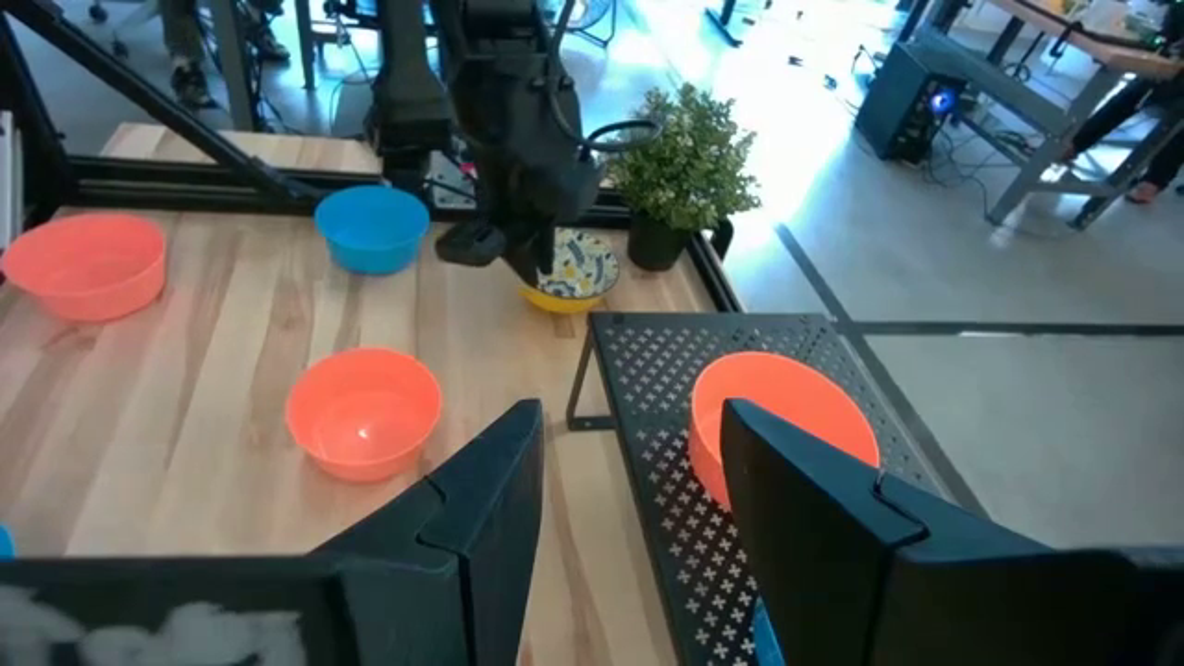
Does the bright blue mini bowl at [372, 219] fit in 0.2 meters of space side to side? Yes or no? Yes
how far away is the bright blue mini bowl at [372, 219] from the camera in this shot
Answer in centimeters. 69
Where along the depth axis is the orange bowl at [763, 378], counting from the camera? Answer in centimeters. 40
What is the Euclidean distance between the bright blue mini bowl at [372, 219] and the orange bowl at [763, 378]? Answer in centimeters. 50
